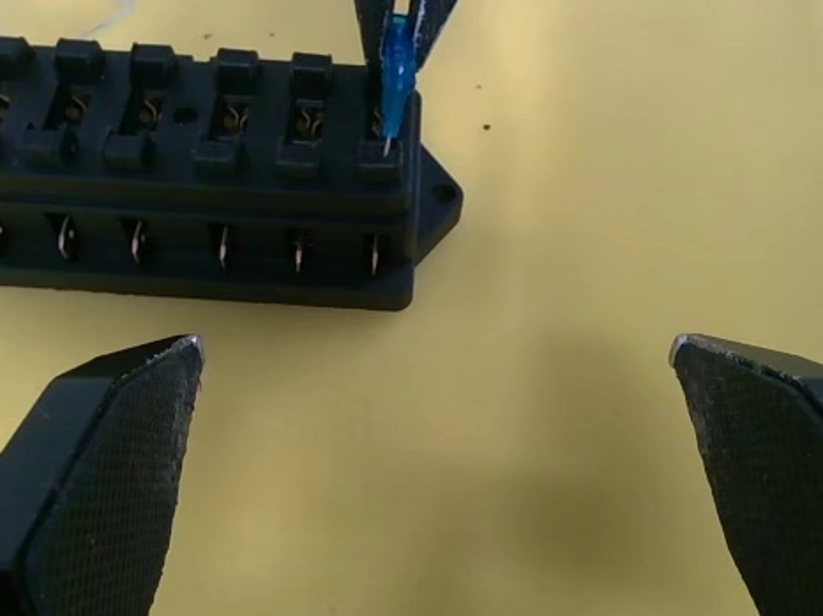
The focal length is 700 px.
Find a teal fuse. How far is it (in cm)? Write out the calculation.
Location: (398, 53)
Opposite edges: (399, 15), (399, 136)
Span in the image = 136 − 15 = 121 px
True span ≈ 1.9 cm
Depth = focal length × true span ÷ span in the image = 700 × 1.9 ÷ 121 = 11.0 cm
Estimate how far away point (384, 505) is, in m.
0.119
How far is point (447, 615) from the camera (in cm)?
11.0
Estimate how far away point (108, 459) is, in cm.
6.9
